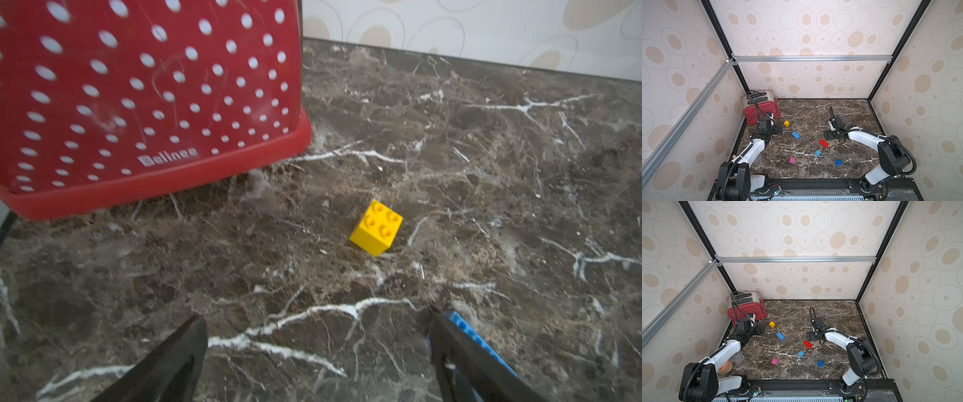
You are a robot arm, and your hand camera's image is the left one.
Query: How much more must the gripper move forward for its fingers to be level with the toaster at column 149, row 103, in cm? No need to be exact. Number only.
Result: 10
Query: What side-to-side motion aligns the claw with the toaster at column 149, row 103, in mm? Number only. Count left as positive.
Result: 111
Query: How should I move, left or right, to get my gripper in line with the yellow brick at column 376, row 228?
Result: right
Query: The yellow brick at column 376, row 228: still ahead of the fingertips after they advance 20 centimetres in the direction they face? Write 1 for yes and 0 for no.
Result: 0
